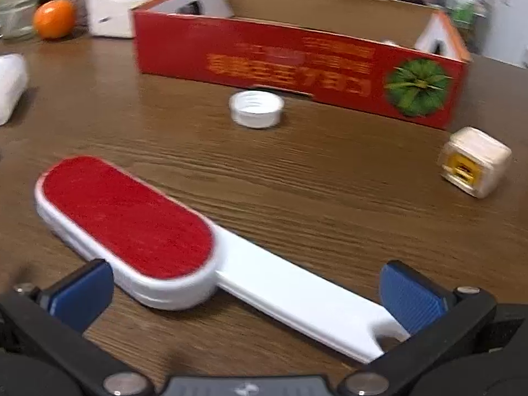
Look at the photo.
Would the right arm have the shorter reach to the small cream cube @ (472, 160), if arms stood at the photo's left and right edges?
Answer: yes
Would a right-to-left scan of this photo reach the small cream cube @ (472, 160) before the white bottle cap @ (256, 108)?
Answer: yes
